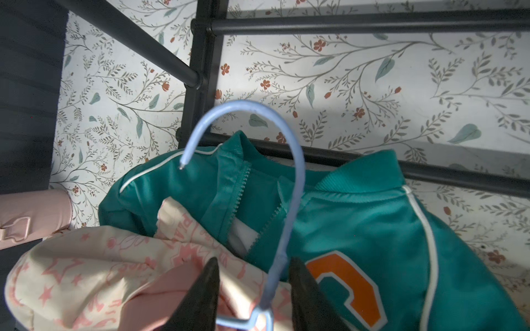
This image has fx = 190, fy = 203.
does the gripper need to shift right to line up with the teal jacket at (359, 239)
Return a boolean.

True

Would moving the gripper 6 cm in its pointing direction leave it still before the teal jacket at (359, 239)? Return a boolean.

False

